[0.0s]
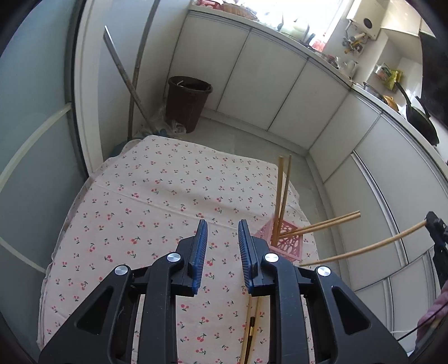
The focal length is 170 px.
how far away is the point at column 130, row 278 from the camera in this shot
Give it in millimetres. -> 62 millimeters
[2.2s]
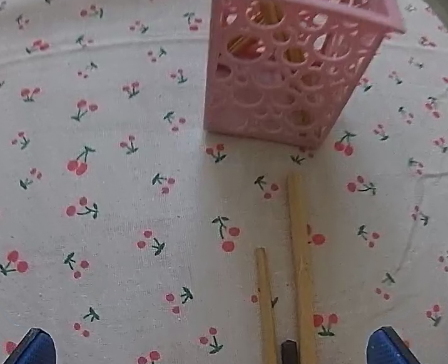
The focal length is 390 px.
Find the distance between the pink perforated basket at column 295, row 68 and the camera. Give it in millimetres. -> 160 millimeters
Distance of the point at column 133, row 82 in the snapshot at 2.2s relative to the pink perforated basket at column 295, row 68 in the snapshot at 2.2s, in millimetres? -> 110 millimeters
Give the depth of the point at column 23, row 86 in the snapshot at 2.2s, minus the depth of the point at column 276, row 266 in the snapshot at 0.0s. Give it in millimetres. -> 152 millimeters
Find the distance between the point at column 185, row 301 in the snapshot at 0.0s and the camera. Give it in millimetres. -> 244 millimeters
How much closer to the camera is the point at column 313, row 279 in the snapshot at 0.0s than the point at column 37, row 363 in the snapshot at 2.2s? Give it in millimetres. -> 25 millimeters
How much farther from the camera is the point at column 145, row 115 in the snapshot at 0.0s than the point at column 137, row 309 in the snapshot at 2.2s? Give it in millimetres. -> 347 millimeters
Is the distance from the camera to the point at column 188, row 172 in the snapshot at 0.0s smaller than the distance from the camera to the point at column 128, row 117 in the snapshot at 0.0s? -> yep
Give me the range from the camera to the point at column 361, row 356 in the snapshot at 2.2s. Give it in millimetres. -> 168 millimeters
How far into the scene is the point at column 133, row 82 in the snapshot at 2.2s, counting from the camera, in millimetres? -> 228 millimeters
